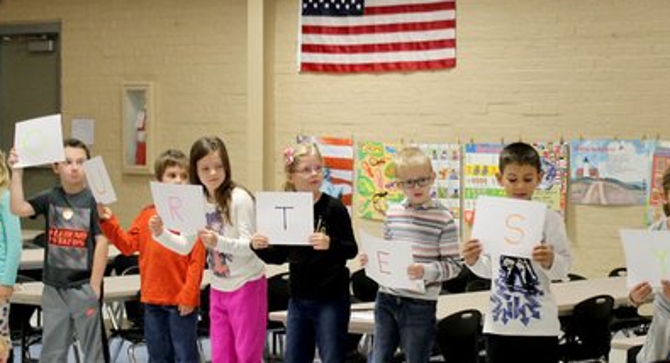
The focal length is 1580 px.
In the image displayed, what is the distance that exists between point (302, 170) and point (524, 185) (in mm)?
1553

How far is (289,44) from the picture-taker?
605 inches

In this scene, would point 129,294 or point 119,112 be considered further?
point 119,112

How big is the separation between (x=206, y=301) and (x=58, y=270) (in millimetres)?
1163

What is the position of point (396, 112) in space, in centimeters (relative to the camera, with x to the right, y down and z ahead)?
(57, -63, 1458)

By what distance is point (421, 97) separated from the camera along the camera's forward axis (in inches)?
568

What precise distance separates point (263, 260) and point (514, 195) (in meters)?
1.86

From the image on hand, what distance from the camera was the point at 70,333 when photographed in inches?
403

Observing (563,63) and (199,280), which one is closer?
(199,280)

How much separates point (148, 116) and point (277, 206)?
27.4 ft

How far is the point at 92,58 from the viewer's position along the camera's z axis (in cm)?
1712

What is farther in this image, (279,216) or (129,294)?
(129,294)

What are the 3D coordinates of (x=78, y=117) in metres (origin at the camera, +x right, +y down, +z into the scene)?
(-2.76, -0.68, 17.24)

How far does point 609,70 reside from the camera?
13.1m

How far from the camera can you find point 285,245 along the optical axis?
8.38m

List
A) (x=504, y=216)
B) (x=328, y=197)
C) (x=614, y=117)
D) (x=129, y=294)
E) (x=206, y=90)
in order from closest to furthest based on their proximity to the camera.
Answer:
(x=504, y=216), (x=328, y=197), (x=129, y=294), (x=614, y=117), (x=206, y=90)

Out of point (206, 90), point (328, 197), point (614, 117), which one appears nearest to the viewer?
point (328, 197)

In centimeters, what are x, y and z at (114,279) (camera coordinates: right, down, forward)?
(-161, 72, 1162)

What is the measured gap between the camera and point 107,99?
55.6 feet

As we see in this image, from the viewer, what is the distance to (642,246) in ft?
21.9

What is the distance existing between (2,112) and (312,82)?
14.9 feet

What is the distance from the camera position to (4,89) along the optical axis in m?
18.0

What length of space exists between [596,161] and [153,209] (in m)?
4.86
